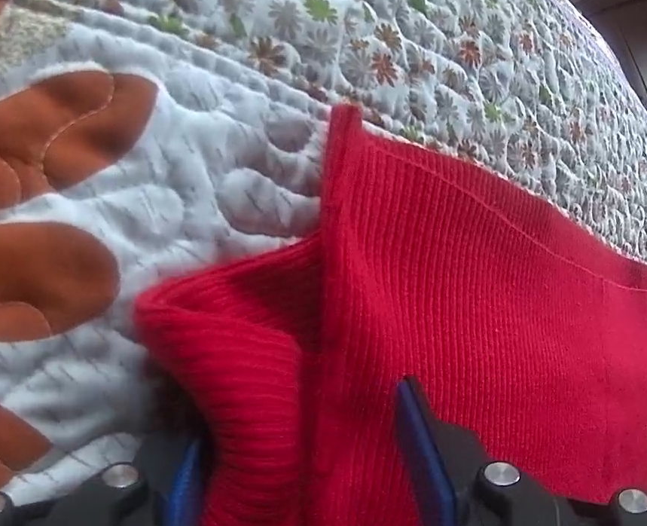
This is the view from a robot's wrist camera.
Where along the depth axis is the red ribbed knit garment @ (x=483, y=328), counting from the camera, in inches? About 6.5 inches from the camera.
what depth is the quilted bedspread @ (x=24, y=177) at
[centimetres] Estimated at 8.8 centimetres.
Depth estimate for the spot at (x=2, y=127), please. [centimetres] I'd say 8.6 centimetres.
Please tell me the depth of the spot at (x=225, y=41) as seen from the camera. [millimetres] Its depth is about 127 millimetres.
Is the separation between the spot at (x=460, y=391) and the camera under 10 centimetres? Nope
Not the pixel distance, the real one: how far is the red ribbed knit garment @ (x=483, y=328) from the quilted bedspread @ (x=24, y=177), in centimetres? 15.6 centimetres
